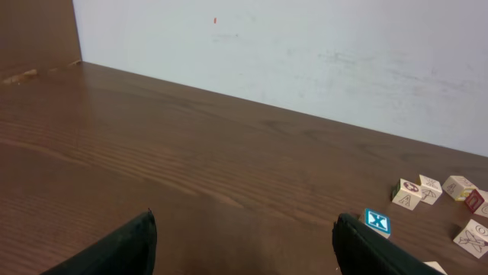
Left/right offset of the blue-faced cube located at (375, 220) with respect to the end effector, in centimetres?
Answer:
15.9 cm to the right.
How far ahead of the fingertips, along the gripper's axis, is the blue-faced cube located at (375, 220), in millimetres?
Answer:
155 mm.
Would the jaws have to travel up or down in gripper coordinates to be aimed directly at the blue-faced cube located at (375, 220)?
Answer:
Down.
